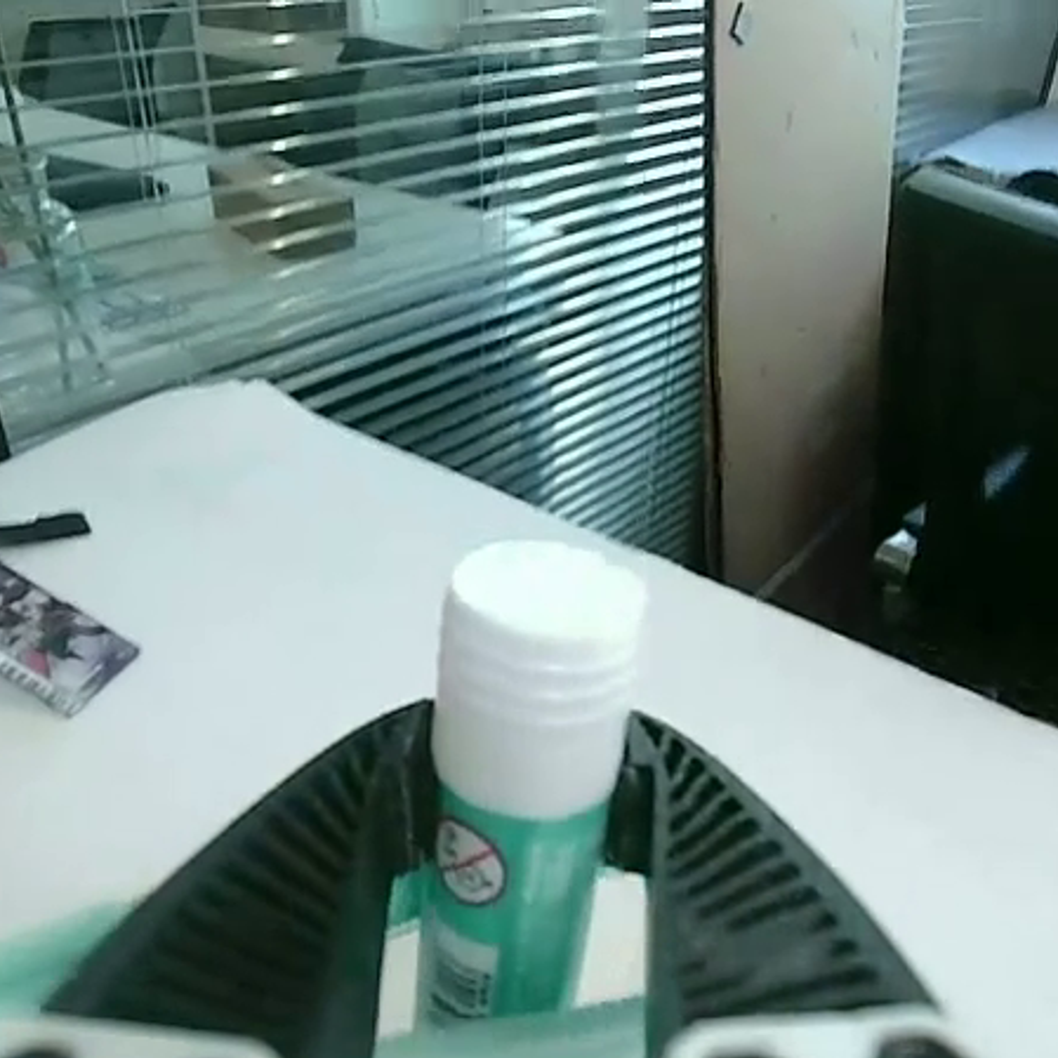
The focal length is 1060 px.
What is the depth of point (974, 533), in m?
0.709
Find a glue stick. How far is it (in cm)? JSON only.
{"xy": [543, 618], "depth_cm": 11.8}
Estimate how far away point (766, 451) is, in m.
1.175
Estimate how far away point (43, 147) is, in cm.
61.9
